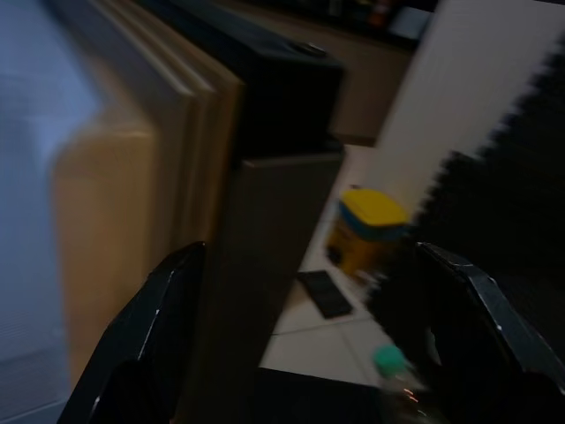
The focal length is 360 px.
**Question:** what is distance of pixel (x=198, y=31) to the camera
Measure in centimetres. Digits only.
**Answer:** 10.9

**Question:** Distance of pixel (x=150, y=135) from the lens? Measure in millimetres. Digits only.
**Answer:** 104

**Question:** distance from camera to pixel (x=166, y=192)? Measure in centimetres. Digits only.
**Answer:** 10.6

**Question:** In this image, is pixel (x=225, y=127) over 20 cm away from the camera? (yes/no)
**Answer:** no

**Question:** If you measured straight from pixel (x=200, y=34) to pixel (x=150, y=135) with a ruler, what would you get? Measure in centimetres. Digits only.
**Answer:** 3.4

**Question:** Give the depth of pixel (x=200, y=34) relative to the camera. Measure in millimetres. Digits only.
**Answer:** 107

